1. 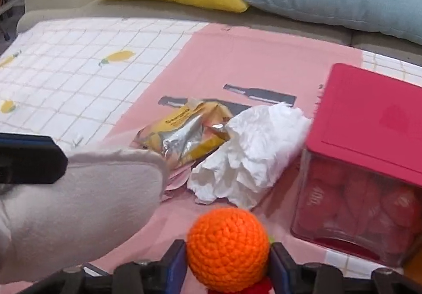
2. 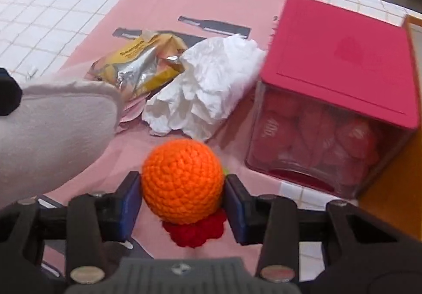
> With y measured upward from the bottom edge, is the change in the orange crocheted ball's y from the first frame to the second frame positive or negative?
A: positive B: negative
A
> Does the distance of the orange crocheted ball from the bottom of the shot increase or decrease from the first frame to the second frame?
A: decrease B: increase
B
